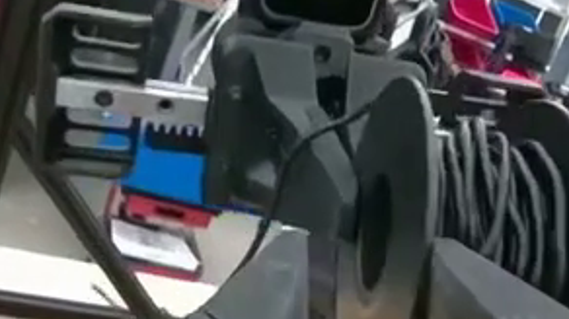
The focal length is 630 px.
### What's the distance from my viewpoint to the spot at pixel x=334, y=170? I need it in centimeters. Just the number.
14.7

### How far is the spot at pixel x=281, y=2 away from the spot at pixel x=53, y=16? I need it in centimeters. Just the number.
7.4

### Work out how far the spot at pixel x=281, y=2 is from the camera's viewpoint. I need it in centimeters. Just the number.
21.6

### The spot at pixel x=156, y=214: how much farther than the spot at pixel x=334, y=228? I need it in centimeters. Just the number.
204.9

### Quick one: depth of the spot at pixel x=53, y=16? I need it in centimeters. Just the number.
19.8

### Tell me the distance from the viewpoint to the spot at pixel x=318, y=65. I need it in centimeters. Just the number.
20.0

### In three-dimensional space, how far apart are the spot at pixel x=334, y=170 and the spot at pixel x=156, y=214? I need it in centimeters. Just the number.
210.0

### depth of the spot at pixel x=332, y=43
I need it in centimeters. Just the number.
20.4

